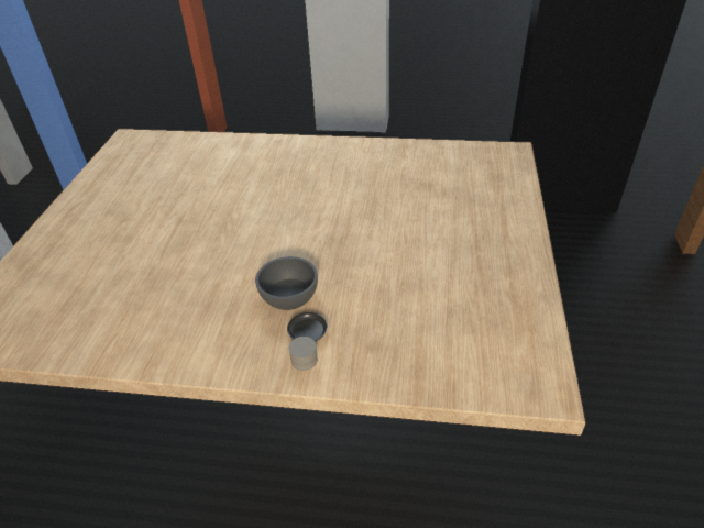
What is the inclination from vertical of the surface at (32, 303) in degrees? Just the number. 90
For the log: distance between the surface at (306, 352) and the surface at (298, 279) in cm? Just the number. 18
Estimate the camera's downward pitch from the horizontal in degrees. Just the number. 41
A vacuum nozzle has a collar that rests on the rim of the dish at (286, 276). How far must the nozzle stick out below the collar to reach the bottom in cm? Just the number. 4
